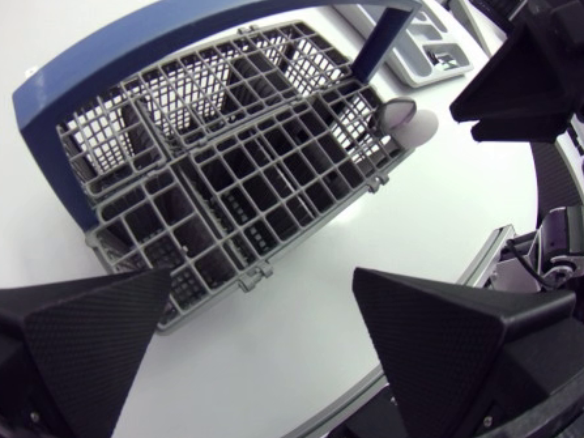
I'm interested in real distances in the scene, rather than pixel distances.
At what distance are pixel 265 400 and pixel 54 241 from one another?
0.806ft

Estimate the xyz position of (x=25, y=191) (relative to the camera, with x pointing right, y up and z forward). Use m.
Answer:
(-0.264, 0.023, 0.206)

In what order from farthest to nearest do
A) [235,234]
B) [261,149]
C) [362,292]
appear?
[261,149], [235,234], [362,292]

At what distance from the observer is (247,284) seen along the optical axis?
0.140 meters

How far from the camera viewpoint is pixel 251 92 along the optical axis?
0.175 metres

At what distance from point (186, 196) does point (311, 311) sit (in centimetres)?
18.1

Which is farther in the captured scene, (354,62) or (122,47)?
(354,62)

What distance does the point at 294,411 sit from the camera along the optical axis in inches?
9.50

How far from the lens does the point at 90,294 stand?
5.4 cm

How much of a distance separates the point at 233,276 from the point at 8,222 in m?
0.254

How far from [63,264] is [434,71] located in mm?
579

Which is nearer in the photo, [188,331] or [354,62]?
[354,62]

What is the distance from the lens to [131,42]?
0.185 feet

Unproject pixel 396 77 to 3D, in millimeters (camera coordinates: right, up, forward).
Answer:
(175, 224, 421)

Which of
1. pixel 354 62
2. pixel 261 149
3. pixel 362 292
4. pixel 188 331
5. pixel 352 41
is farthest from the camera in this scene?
pixel 352 41

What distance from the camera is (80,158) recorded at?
0.437 ft

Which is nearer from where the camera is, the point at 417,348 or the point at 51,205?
the point at 417,348

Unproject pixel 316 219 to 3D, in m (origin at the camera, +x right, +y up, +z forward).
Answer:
(0.014, 0.000, 0.165)

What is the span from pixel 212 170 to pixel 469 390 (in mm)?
154

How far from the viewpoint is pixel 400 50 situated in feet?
1.455

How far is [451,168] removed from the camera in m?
0.403

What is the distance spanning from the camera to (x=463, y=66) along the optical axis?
20.33 inches

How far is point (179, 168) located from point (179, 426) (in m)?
0.225
